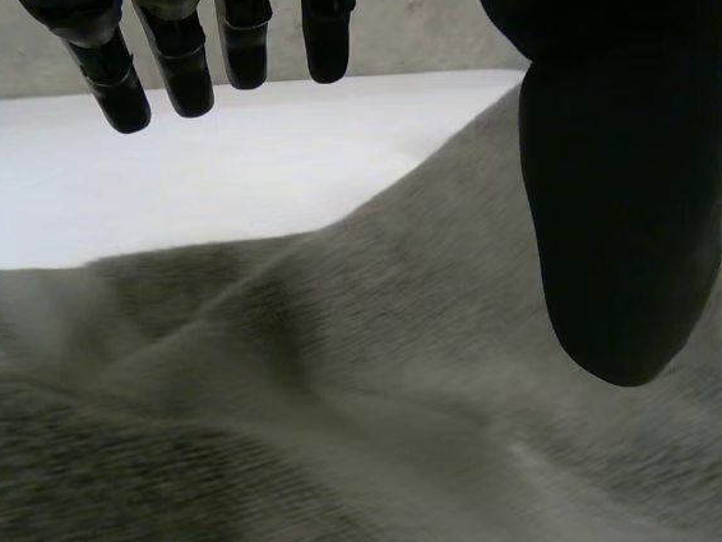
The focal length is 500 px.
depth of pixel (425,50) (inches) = 34.2
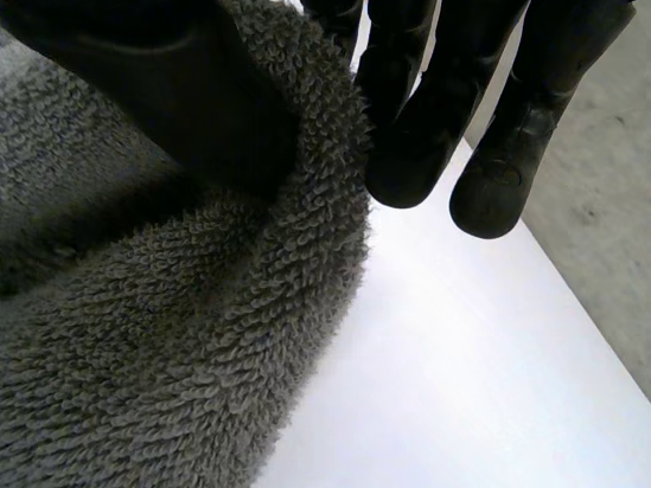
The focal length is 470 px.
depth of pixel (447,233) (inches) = 21.1
